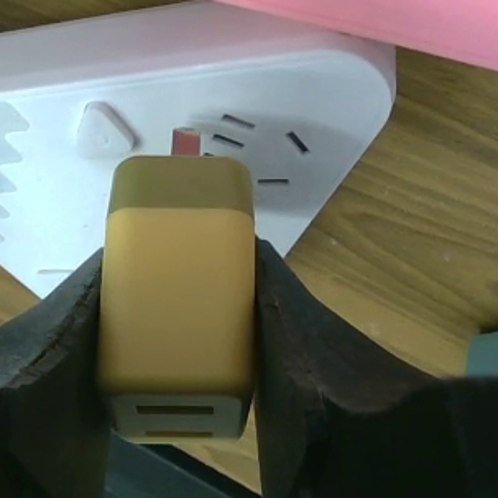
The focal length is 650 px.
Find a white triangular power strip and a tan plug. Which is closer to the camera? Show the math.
White triangular power strip: at (50, 102), depth: about 15.6 cm
Tan plug: at (175, 372), depth: about 10.3 cm
Depths: 10.3 < 15.6
Closer to the camera: tan plug
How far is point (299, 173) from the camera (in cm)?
15.8
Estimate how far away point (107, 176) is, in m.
0.171
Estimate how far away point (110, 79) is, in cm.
14.8
